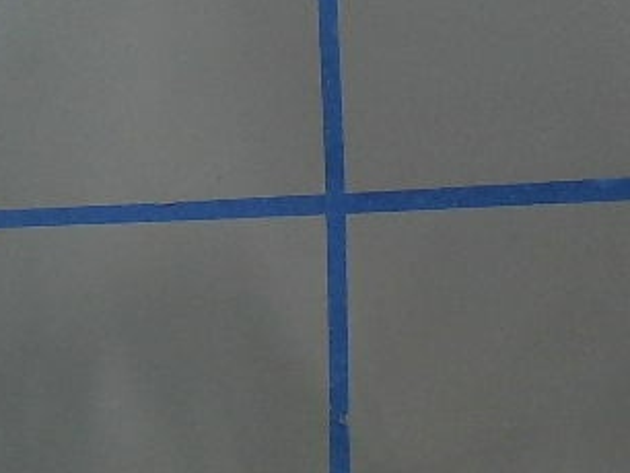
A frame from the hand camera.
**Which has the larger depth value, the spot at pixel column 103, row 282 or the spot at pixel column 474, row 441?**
spot at pixel column 103, row 282

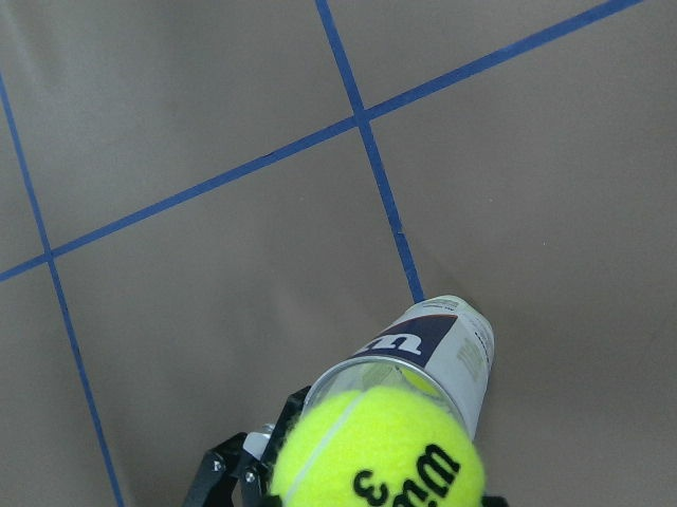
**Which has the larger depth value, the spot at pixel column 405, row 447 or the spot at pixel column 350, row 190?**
spot at pixel column 350, row 190

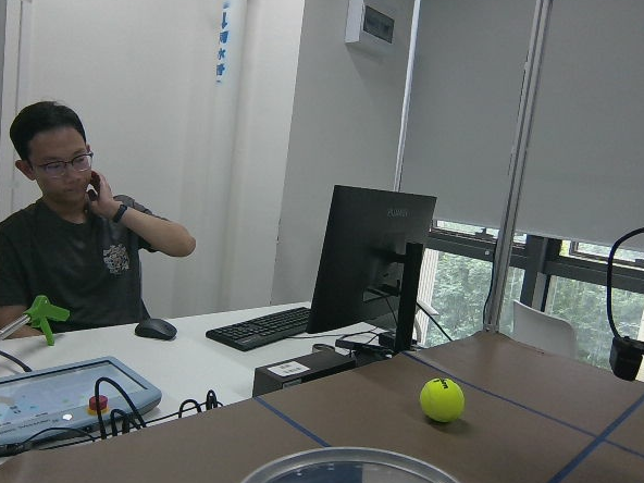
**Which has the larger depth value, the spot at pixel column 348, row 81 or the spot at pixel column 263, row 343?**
spot at pixel column 348, row 81

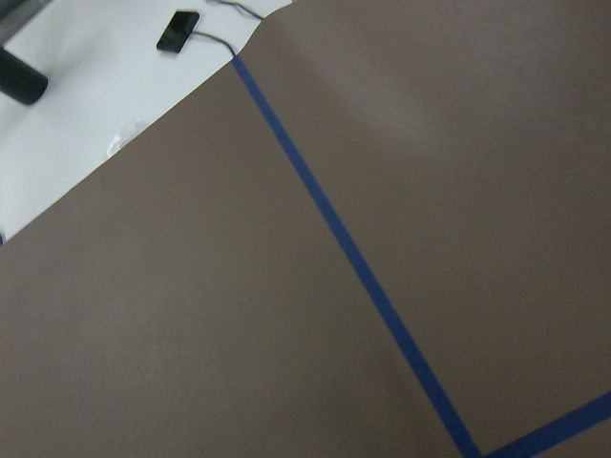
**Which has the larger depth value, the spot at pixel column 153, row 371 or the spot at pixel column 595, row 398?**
spot at pixel column 153, row 371

